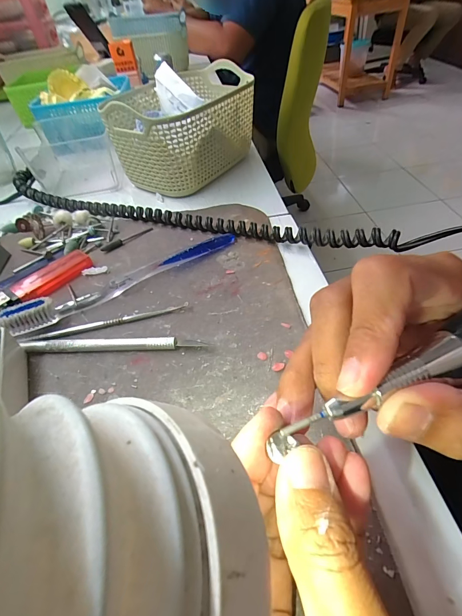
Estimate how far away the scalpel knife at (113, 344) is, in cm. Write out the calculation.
Edges: (21, 347), (205, 343)
True span across the view ~ 12.2 cm
Span in pixels = sqrt((205 - 21)**2 + (347 - 343)**2) = 184 px
Focal length ~ 330 px
Distance = focal length * true span / span in pixels = 330 * 12.2 / 184 = 21.9 cm
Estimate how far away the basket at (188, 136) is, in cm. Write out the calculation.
Edges: (105, 130), (254, 79)
True span across the view ~ 18.4 cm
Span in pixels = sqrt((254 - 105)**2 + (130 - 79)**2) = 157 px
Distance = focal length * true span / span in pixels = 330 * 18.4 / 157 = 38.7 cm
